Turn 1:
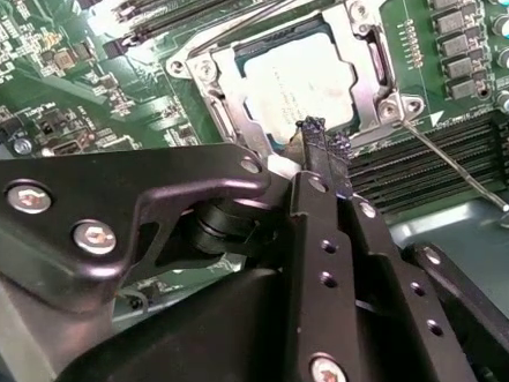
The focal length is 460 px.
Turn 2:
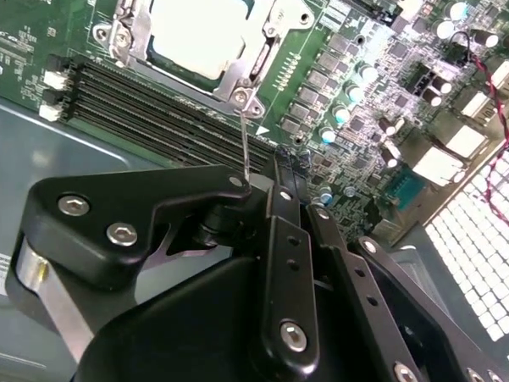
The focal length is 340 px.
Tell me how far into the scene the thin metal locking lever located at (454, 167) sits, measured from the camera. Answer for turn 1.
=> Close to 22.0 centimetres.
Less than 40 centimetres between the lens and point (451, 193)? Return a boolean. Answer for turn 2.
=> true
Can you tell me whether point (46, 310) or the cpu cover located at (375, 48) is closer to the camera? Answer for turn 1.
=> Point (46, 310) sits closer.
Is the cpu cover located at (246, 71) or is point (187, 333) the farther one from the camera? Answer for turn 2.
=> The cpu cover located at (246, 71), by depth.
